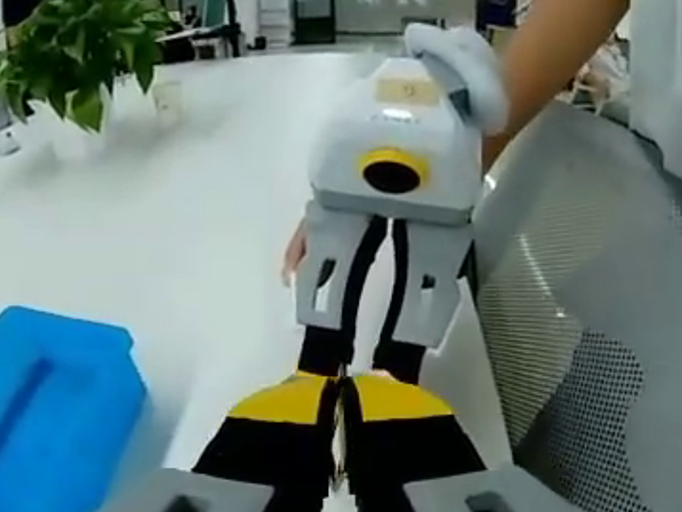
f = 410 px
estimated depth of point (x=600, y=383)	223 millimeters.
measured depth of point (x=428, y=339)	177 millimeters.
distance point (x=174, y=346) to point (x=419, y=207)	210 millimeters.
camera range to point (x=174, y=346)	278 millimeters.
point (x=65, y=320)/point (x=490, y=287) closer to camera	Point (x=65, y=320).
